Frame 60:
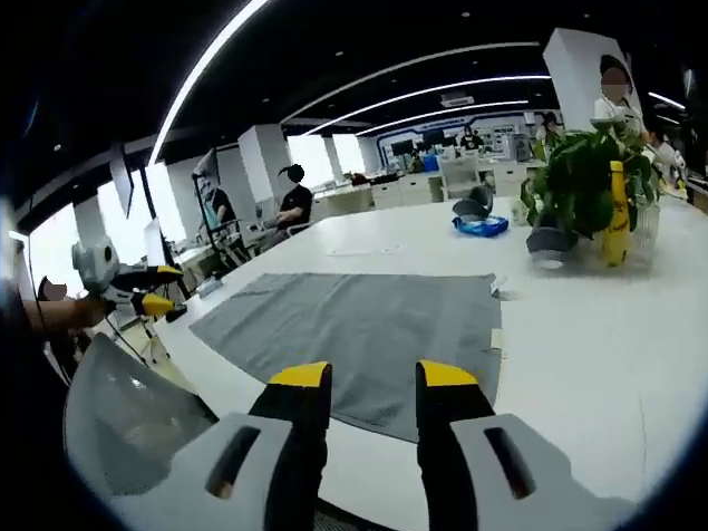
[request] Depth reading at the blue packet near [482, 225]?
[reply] about 58.1 centimeters
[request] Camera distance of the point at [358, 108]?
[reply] about 479.4 centimeters
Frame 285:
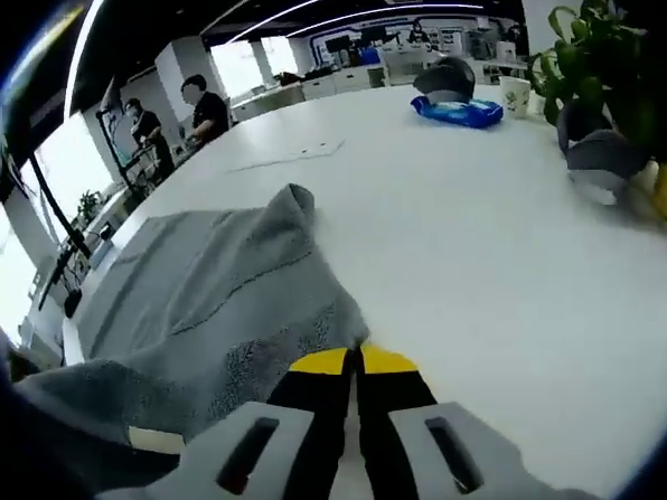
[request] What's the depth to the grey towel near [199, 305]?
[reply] about 18.7 centimeters
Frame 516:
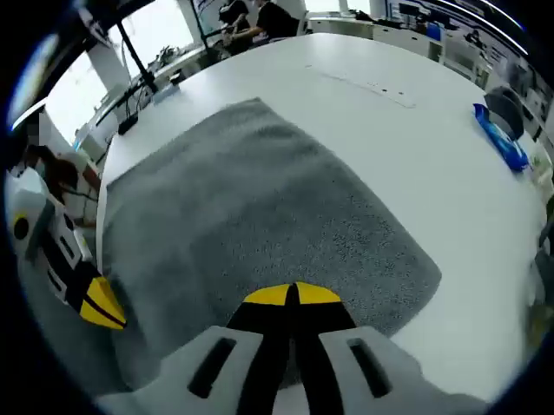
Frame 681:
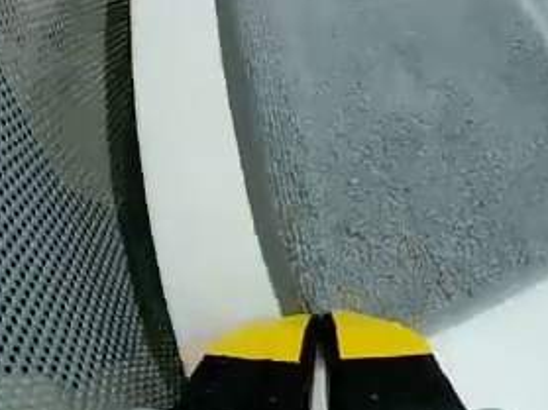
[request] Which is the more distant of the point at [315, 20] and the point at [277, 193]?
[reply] the point at [315, 20]
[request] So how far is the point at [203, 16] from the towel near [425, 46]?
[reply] about 10.3 centimeters
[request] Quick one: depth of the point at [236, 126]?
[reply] about 15.3 centimeters
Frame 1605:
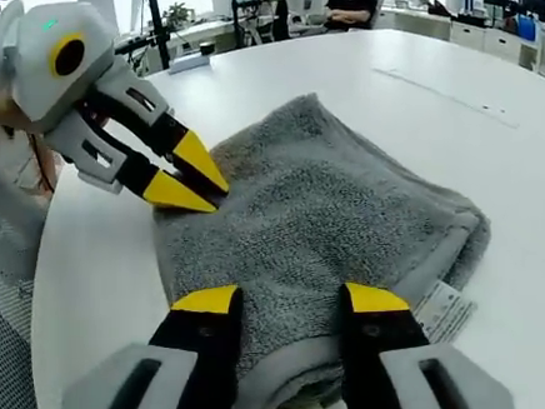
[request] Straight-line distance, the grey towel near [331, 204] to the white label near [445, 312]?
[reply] about 8.6 centimeters
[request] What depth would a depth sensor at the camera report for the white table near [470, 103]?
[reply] about 29.6 centimeters
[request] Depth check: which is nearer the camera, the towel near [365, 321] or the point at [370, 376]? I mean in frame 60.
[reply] the point at [370, 376]
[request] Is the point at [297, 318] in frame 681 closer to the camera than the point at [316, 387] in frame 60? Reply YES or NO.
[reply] NO
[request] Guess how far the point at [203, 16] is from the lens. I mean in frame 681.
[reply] about 16.8 centimeters
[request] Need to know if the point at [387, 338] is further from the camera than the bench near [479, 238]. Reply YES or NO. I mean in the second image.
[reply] NO
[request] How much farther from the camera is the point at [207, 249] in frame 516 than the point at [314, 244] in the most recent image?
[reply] 2.4 centimeters
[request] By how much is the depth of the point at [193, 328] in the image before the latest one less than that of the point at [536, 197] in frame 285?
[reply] 3.5 centimeters
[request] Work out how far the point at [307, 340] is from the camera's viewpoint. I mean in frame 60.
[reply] about 38.6 centimeters
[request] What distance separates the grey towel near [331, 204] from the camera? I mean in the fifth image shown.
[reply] about 14.3 centimeters
